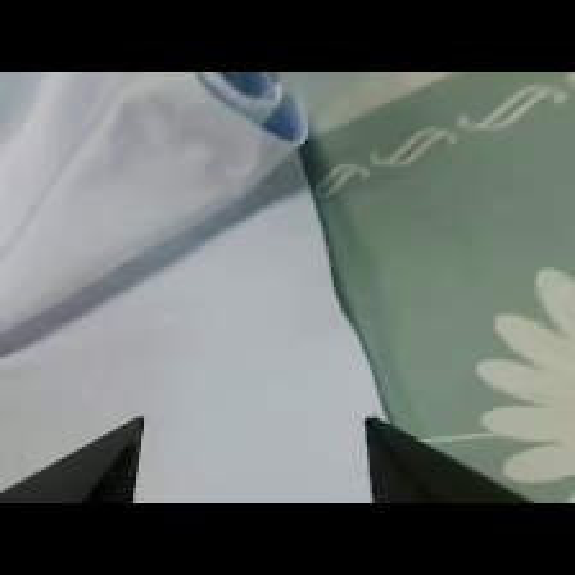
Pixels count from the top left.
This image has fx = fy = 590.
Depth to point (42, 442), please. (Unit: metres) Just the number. 0.430
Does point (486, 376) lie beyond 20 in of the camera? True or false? false
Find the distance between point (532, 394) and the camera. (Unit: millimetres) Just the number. 222
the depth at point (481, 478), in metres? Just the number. 0.145
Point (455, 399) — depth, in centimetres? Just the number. 24.1
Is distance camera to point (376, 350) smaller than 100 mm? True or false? false
